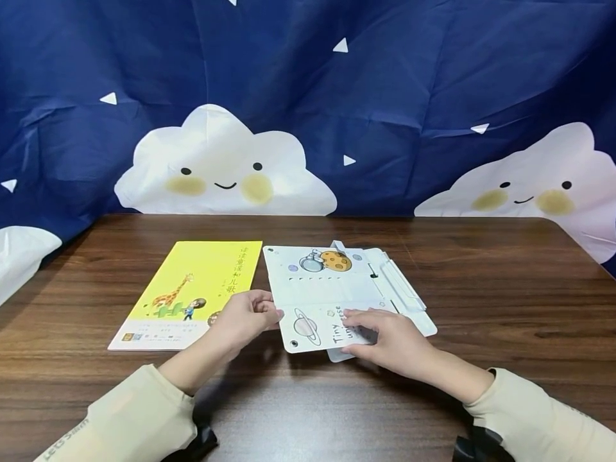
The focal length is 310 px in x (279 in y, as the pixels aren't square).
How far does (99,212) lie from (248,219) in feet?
1.06

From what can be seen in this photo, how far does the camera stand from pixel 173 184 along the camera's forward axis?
2.207 feet

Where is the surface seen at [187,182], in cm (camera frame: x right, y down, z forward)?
(-25.1, -11.3, 67.2)

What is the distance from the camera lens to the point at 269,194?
66.3 cm

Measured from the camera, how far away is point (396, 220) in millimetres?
676

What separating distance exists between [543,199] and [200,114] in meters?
0.72

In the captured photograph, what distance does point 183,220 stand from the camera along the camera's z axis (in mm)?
699

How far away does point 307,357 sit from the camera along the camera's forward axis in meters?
0.41

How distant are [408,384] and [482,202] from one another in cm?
45.7

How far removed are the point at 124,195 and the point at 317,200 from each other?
1.370 feet

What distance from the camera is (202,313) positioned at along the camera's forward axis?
0.48m

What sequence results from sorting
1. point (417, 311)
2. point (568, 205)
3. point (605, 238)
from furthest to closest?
point (568, 205)
point (605, 238)
point (417, 311)

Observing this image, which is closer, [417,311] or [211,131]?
[417,311]

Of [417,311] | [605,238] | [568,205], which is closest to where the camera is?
[417,311]

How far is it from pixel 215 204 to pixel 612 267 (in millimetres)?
790

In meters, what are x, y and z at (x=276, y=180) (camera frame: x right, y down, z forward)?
(-0.064, -0.115, 0.640)

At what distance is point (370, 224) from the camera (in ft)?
2.19

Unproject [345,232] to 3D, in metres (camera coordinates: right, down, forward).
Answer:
(0.079, 0.004, 0.642)

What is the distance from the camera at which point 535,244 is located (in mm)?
582

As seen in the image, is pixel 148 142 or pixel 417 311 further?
pixel 148 142

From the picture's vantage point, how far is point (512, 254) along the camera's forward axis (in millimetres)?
557

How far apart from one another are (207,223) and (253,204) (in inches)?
4.29

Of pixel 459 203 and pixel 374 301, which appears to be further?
pixel 459 203
